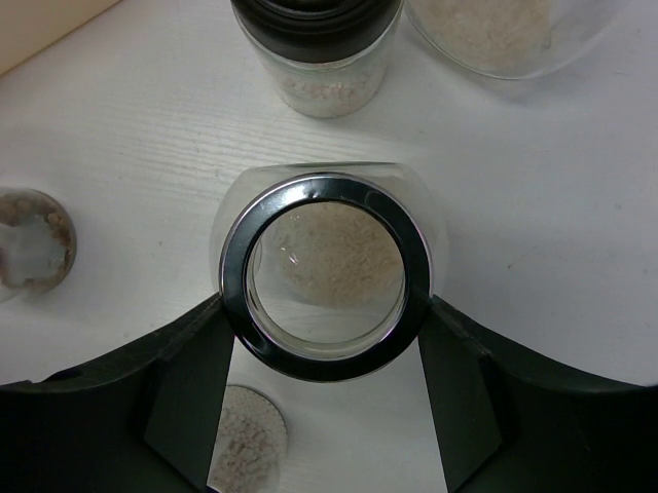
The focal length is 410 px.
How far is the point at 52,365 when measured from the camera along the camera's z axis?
0.24 metres

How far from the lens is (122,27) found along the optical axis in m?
0.23

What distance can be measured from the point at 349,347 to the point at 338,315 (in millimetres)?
97

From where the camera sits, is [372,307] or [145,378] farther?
[372,307]

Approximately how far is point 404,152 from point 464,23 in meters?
0.08

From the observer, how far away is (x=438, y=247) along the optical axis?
22.8 cm

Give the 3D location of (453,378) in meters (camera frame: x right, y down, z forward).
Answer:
(0.032, 0.034, 0.101)

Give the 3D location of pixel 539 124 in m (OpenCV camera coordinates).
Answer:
(0.118, -0.066, 0.221)

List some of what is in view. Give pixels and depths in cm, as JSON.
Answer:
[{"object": "black-capped jar", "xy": [316, 42], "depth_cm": 12.9}, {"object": "wide silver-rimmed jar", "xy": [324, 273], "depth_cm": 21.5}]

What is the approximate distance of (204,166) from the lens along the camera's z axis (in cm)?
23.1

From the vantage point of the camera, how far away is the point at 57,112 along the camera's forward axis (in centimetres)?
23.3

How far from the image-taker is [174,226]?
234 millimetres

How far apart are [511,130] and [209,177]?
0.17 m

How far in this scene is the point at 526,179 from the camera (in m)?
0.22

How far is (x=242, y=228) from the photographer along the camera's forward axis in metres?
0.12

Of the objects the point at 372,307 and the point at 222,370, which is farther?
the point at 372,307

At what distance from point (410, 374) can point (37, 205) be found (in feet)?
0.77
